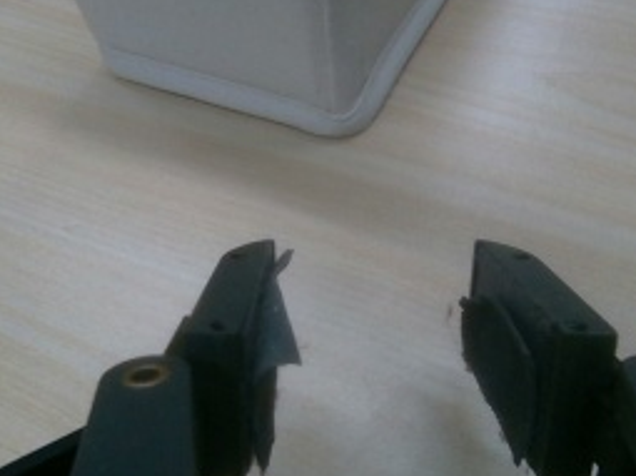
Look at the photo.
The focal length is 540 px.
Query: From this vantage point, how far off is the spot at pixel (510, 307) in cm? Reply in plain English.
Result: Close to 8.0 centimetres.
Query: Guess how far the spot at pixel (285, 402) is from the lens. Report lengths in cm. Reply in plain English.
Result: The depth is 12.4 centimetres.
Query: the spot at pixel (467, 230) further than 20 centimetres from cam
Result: no
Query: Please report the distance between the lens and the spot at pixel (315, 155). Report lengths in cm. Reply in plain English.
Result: It's about 16.7 centimetres away.
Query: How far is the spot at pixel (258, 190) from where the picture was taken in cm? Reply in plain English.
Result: I'd say 16.1 centimetres.
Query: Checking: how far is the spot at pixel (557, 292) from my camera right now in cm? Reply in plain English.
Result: 7.7 centimetres from the camera.
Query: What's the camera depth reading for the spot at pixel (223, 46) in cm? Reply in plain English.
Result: Looks like 16.0 centimetres.
